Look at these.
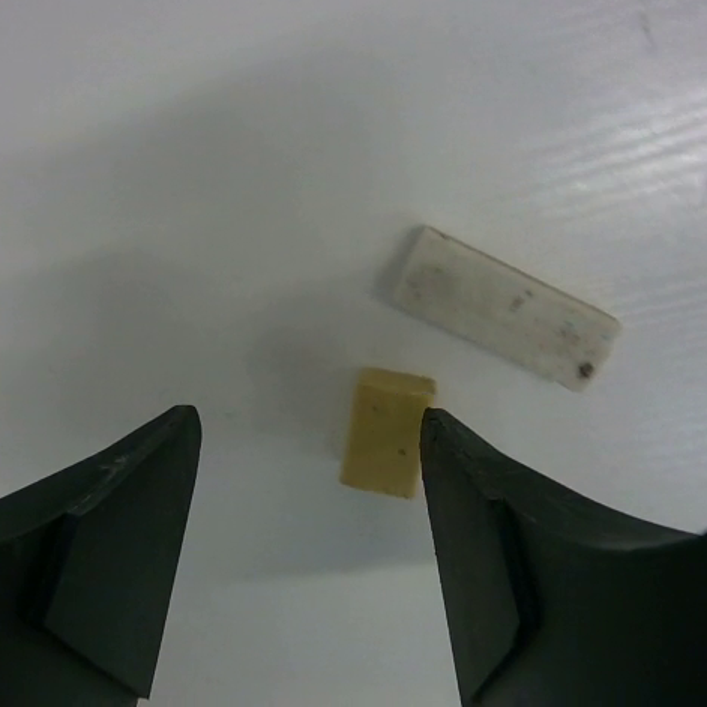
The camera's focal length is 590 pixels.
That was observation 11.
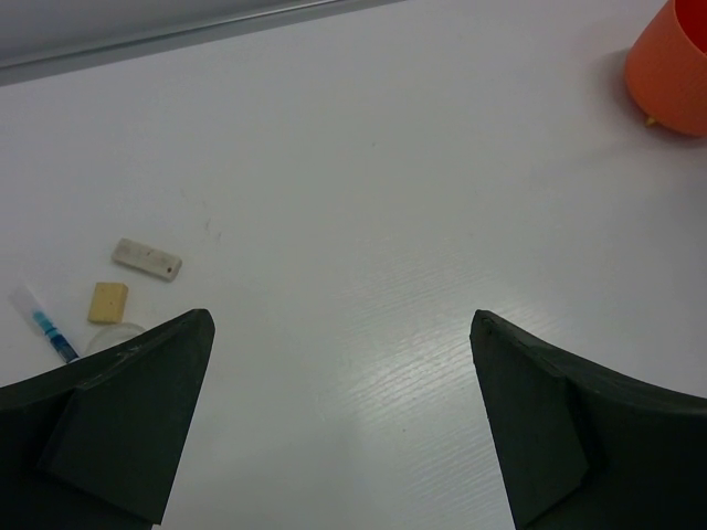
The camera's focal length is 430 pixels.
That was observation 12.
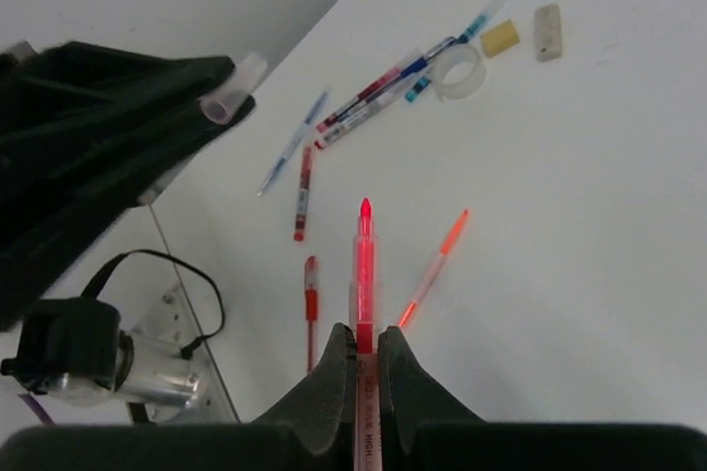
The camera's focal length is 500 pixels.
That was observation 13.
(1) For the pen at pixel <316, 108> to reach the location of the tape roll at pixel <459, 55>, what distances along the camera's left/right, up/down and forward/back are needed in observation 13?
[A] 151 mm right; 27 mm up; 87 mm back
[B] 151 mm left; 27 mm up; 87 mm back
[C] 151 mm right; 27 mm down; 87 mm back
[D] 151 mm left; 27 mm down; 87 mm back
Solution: [A]
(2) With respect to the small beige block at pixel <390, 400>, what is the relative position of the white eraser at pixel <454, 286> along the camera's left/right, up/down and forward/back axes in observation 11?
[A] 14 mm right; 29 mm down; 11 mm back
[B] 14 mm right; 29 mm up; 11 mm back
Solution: [B]
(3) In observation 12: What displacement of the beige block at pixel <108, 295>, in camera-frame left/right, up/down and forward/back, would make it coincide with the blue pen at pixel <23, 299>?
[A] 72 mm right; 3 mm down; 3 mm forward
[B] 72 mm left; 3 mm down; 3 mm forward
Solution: [B]
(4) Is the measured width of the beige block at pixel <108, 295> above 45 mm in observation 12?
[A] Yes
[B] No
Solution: [B]
